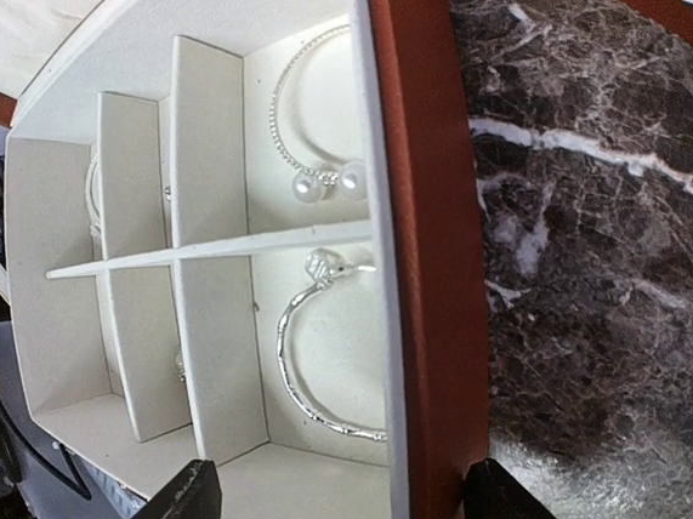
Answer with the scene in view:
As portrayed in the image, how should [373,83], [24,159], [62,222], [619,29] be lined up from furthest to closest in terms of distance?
[62,222] > [24,159] > [619,29] > [373,83]

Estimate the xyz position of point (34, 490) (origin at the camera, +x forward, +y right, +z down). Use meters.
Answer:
(0.414, -0.448, 0.328)

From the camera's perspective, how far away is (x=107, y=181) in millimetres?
156

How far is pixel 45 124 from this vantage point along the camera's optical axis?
0.565ft

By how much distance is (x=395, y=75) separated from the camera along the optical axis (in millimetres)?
69

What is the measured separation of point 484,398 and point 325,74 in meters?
0.12

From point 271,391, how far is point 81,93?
6.08 inches

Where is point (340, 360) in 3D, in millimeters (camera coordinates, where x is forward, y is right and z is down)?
(138, -2, 34)

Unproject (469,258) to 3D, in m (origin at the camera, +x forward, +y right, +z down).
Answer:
(0.097, 0.029, 0.000)

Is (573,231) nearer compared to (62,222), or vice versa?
(573,231)

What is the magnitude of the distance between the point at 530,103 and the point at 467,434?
3.66 inches

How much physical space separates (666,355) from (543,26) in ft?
0.34

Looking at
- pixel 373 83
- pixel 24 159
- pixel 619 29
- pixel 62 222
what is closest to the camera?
pixel 373 83

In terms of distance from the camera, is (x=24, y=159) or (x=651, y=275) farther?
(x=24, y=159)

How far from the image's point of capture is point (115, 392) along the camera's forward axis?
0.712 ft

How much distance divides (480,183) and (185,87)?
10.2 centimetres

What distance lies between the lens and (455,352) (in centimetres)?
8.4

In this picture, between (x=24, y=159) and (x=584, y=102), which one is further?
(x=24, y=159)

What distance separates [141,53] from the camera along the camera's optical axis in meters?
0.13

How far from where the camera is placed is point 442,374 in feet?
0.25

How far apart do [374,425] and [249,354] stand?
0.174 ft

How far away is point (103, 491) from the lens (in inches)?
10.36

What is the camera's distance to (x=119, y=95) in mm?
161
